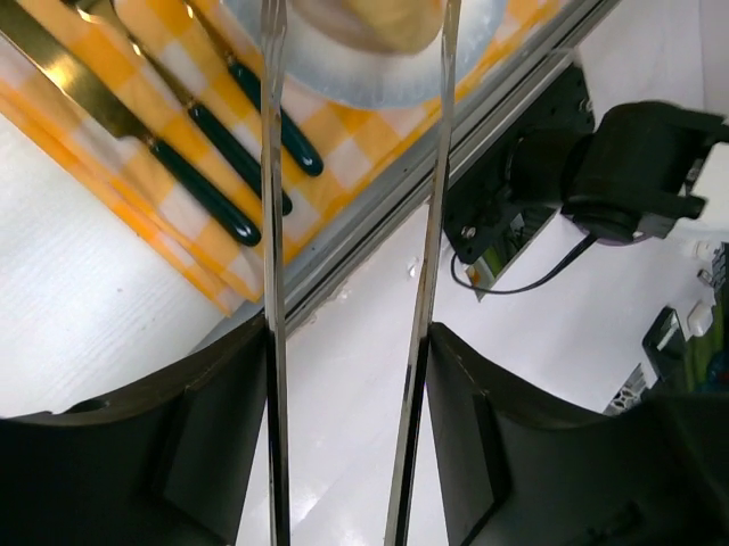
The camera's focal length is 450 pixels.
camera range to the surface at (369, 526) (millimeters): 443
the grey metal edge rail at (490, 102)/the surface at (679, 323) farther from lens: surface at (679, 323)
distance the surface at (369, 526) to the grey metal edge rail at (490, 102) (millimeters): 418
